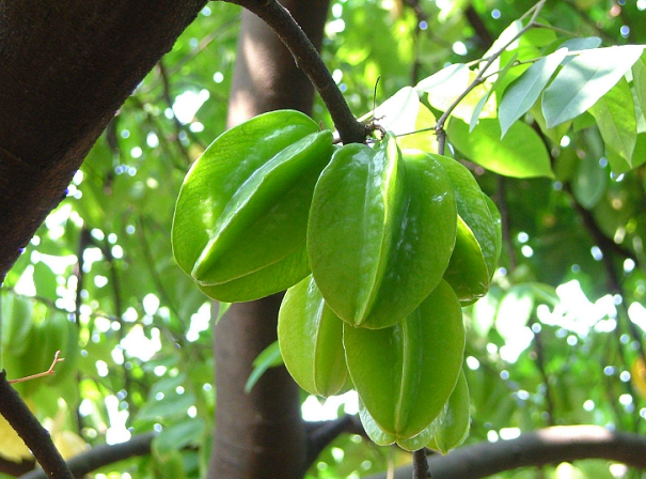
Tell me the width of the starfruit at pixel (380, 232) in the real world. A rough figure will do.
Roughly 8 cm
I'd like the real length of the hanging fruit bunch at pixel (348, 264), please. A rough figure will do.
Roughly 19 cm
